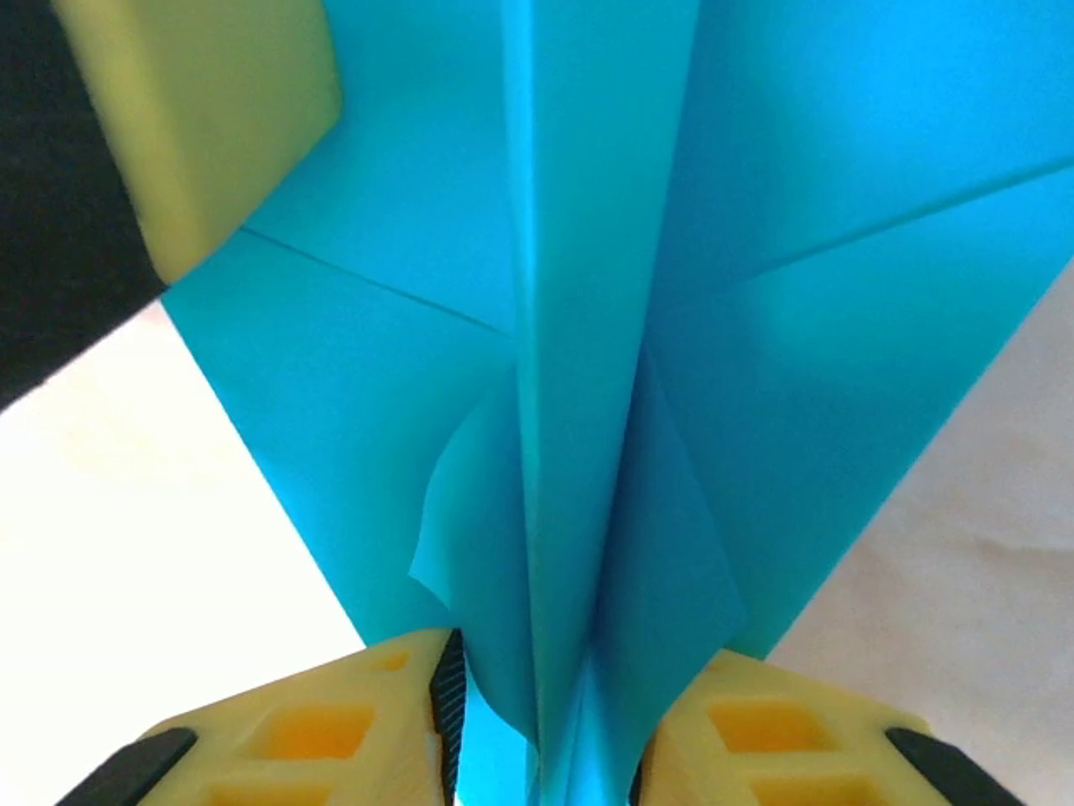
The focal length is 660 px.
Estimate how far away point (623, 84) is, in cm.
6.3
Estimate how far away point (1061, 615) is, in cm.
8.3
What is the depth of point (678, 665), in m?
0.069
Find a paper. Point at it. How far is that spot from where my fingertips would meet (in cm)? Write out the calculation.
Where the fingertips would meet: at (541, 659), depth ≈ 9.3 cm
Paper: at (811, 200), depth ≈ 7.8 cm
Forward = object depth − fingertip depth = 7.8 − 9.3 = -1.5 cm
Right of the fingertips ≈ 3.2 cm
Down from the fingertips ≈ -6.0 cm
Total distance = √(forward² + right² + down²) = √((-1.5)² + 3.2² + (-6.0)²) = 7.0 cm
